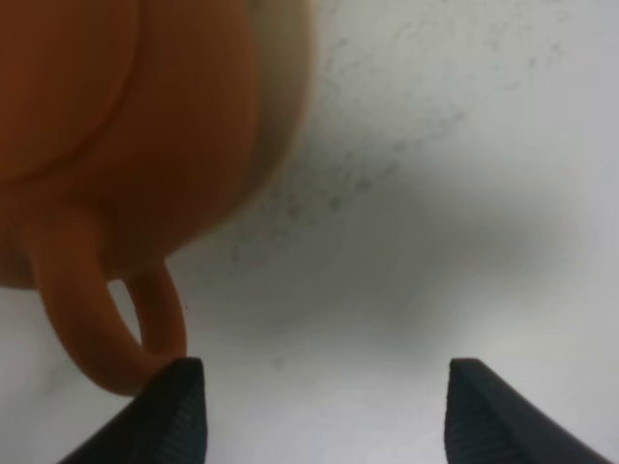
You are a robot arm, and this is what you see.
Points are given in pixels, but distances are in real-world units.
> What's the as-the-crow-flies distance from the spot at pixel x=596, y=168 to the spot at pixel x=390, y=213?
0.062 meters
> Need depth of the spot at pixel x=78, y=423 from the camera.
0.177 meters
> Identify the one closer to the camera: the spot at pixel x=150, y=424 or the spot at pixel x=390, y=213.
the spot at pixel x=150, y=424
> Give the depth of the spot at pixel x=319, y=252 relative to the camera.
0.176 meters
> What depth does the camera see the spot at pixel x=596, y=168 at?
0.175 meters
